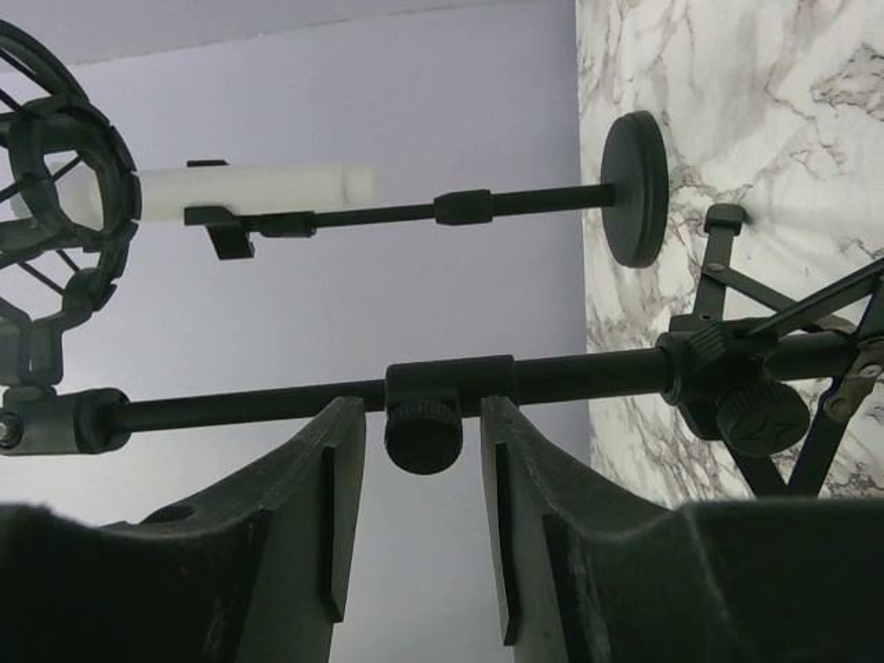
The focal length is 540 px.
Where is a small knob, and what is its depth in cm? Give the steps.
Pixel: (763, 415)
Edges: (723, 434), (803, 401)
Size in pixels = √((803 − 723)² + (434 − 401)²) = 87 px
True size ≈ 2.2 cm
Depth = focal length × true size ÷ size in pixels = 540 × 2.2 ÷ 87 = 13.7 cm
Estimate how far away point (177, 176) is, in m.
0.35
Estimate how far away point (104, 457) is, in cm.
74.5
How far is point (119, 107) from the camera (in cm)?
62.9
